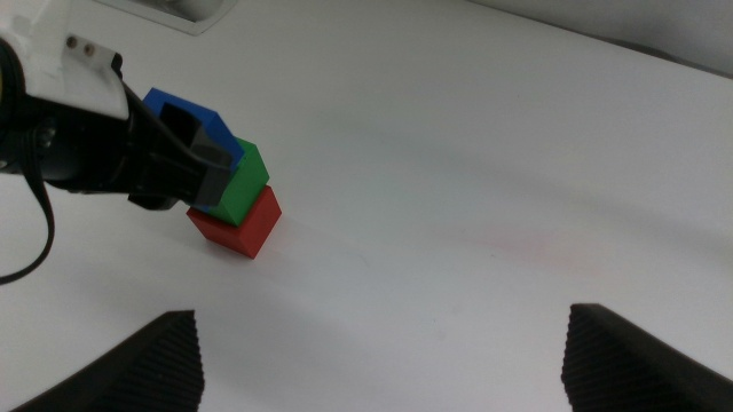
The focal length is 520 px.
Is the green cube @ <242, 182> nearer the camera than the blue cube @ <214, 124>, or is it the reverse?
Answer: The blue cube, I think.
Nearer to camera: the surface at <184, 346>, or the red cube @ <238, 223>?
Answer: The surface at <184, 346> sits closer.
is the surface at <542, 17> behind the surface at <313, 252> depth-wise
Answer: Yes
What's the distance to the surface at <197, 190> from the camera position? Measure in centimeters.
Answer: Close to 29.7 cm.
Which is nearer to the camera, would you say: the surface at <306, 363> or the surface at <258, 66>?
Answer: The surface at <306, 363>, I think.
